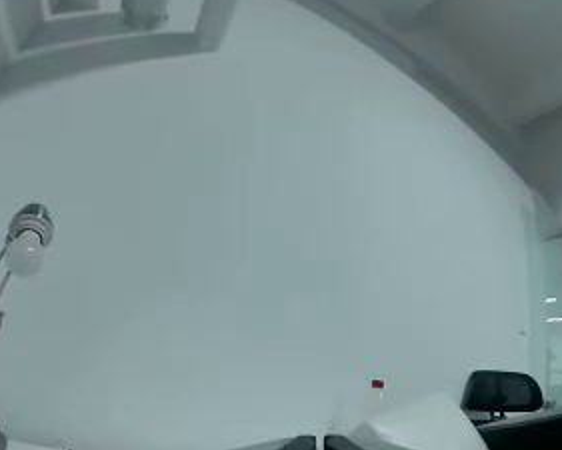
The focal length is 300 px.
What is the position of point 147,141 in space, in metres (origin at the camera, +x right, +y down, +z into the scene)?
(-0.339, -0.220, 0.758)

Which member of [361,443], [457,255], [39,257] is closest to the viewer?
[361,443]

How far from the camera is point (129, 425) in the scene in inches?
20.48

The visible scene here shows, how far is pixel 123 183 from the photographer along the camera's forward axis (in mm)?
699

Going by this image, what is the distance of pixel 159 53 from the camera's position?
33.93 inches

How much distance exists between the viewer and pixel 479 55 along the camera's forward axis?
2.142 meters

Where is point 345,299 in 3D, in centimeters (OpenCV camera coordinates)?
(18.5, 21.3, 84.2)

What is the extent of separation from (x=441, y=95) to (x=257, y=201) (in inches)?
70.11

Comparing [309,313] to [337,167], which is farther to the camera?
[337,167]

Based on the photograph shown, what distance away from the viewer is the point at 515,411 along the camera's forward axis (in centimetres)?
87.5

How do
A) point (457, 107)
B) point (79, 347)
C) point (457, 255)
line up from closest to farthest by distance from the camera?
point (79, 347) < point (457, 255) < point (457, 107)

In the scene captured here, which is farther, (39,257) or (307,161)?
(307,161)

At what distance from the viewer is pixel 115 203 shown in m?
0.678

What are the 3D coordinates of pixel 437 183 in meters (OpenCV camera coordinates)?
(0.672, -0.204, 1.231)

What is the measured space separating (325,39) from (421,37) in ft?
4.208

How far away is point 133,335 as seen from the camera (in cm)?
59.6

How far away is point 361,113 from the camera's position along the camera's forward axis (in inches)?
44.98

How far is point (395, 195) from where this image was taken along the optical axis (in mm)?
1079

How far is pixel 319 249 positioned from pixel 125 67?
760 millimetres

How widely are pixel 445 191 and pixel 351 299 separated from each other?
75.7 centimetres

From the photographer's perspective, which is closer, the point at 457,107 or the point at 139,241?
the point at 139,241

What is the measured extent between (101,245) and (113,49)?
0.591 meters

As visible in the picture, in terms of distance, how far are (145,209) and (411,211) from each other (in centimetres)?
90.1
